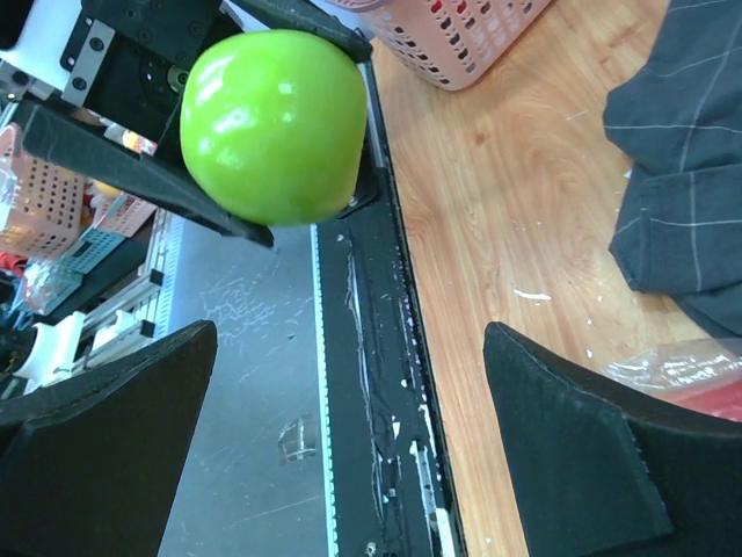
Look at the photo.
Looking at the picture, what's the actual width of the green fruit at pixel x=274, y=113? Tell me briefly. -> Probably around 6.8 cm.
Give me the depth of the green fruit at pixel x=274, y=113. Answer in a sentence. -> It's about 15.0 cm away.
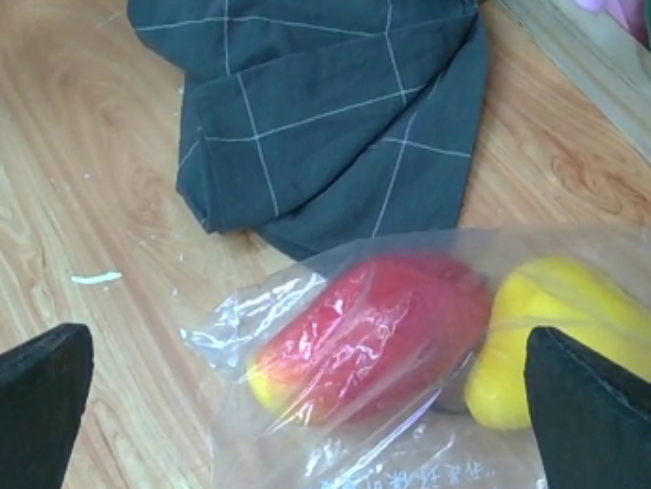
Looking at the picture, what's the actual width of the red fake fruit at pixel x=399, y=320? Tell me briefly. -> Probably around 6.5 cm.
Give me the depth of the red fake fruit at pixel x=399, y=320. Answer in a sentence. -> It's about 31.4 cm away.
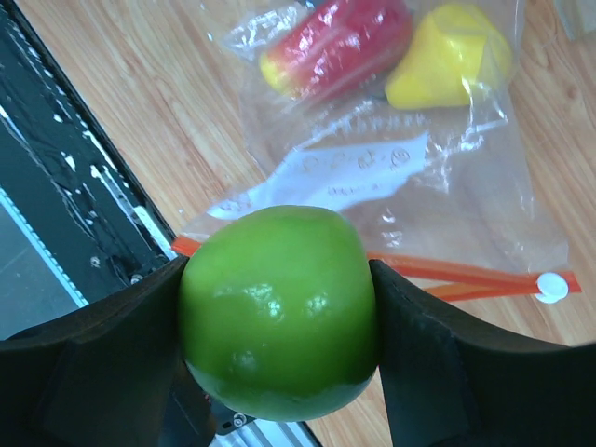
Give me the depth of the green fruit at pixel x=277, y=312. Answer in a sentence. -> It's about 10.2 cm away.
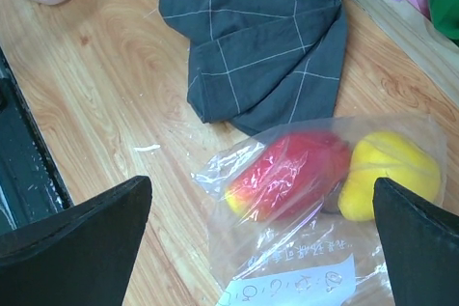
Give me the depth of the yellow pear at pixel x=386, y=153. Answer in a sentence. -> It's about 30.2 cm away.
